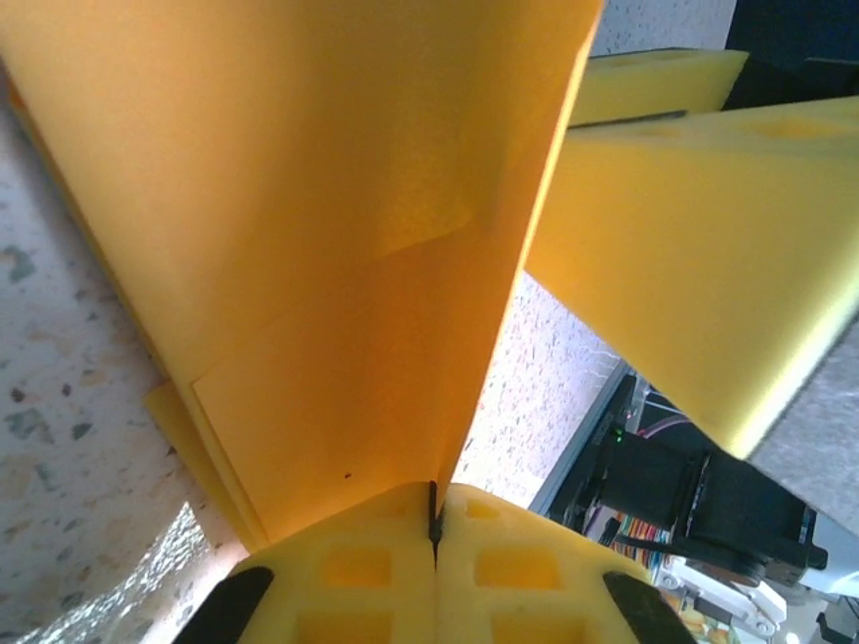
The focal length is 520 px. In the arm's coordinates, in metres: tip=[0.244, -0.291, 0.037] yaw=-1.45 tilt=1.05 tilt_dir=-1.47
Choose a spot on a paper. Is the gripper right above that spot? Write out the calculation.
Paper: at (336, 269)
Where the gripper would land: (382, 488)
Gap right in the picture ≈ -0.003 m
Gap up in the picture ≈ 0.045 m
Picture right, in the arm's axes = (cos(yaw), sin(yaw)) = (cos(-1.45), sin(-1.45)) = (0.121, -0.993)
Picture up, in the arm's axes = (-sin(yaw), cos(yaw)) = (0.993, 0.121)
Move = gap right · picture right + gap up · picture up = -0.003 · (0.121, -0.993) + 0.045 · (0.993, 0.121) = (0.044, 0.008) m
New position = tip + move = (0.244, -0.291) + (0.044, 0.008) = (0.288, -0.283) m
Distance to move = √(0.044² + 0.008²) = 0.045 m
Lined up (within 0.02 m)? 0.045 ≥ 0.02, so no
